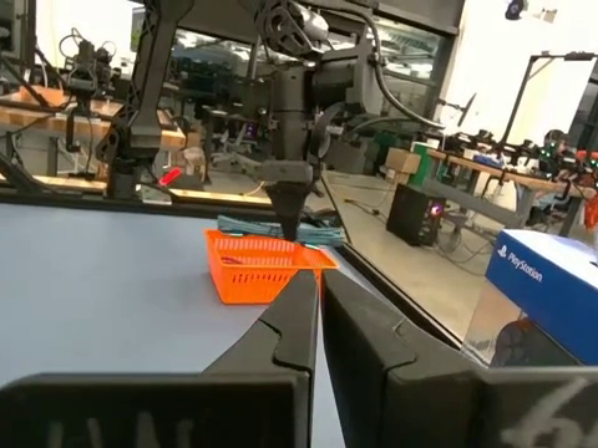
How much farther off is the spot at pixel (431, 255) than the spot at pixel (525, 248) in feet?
Close to 9.9 ft.
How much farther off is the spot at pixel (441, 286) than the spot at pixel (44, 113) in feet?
Close to 3.9 ft.
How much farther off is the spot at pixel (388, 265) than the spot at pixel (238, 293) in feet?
Close to 8.0 ft.
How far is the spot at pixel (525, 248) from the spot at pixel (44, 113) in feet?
Roughly 5.8 ft.
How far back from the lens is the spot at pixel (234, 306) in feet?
The spot at pixel (234, 306) sits about 1.6 ft away.
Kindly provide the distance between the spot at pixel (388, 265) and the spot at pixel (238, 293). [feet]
The distance is about 8.4 ft.
